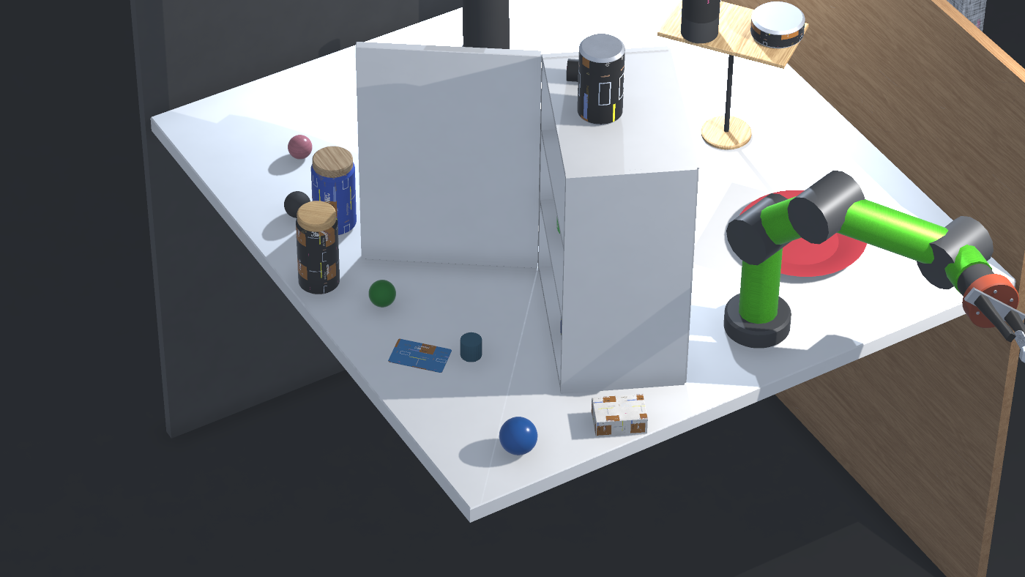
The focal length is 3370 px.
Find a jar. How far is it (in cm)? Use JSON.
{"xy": [335, 184], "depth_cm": 524.7}
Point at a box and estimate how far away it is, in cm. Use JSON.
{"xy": [619, 415], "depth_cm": 498.1}
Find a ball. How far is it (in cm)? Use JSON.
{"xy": [518, 436], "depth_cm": 492.3}
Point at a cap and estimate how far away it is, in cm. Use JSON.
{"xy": [471, 347], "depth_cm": 508.9}
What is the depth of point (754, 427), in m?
6.061
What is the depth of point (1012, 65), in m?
5.076
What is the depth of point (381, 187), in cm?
517.9
